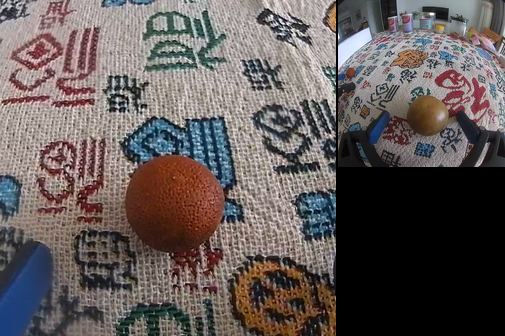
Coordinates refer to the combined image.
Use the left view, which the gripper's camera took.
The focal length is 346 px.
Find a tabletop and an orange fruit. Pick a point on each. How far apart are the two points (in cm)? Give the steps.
Tabletop: pixel (251, 29), depth ≈ 19.0 cm
Orange fruit: pixel (174, 203), depth ≈ 10.0 cm
Gap in the image plane ≈ 9.3 cm
Depth gap = 19.0 - 10.0 = 9.0 cm
Straight-line distance = sqrt(gap in the image plane^2 + depth gap^2) = sqrt(9.3^2 + 9.0^2) = 12.9 cm
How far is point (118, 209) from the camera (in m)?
0.125
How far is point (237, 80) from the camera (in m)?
0.166
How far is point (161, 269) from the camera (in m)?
0.113
